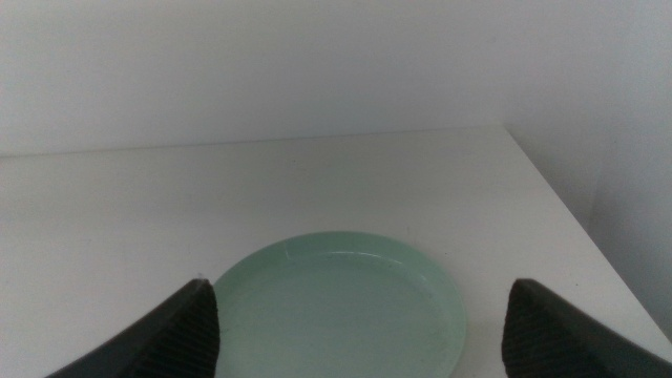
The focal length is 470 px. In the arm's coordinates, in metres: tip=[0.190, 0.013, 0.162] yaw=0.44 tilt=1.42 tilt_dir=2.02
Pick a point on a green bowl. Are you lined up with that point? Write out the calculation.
Green bowl: pixel (341, 306)
Going straight down, the gripper lands: below the picture
Error right in the picture ≈ -0.011 m
Error up in the picture ≈ 0.186 m
Picture right, in the arm's axes = (cos(yaw), sin(yaw)) = (cos(0.44), sin(0.44)) = (0.905, 0.426)
Picture up, in the arm's axes = (-sin(yaw), cos(yaw)) = (-0.426, 0.905)
Move = error right * picture right + error up * picture up = -0.011 * (0.905, 0.426) + 0.186 * (-0.426, 0.905) = (-0.089, 0.164) m
Goal = tip + move = (0.190, 0.013) + (-0.089, 0.164) = (0.101, 0.177) m
Distance to move = sqrt((-0.089)^2 + 0.164^2) = 0.187 m
Lined up (within 0.02 m)? 0.187 >= 0.02, so no
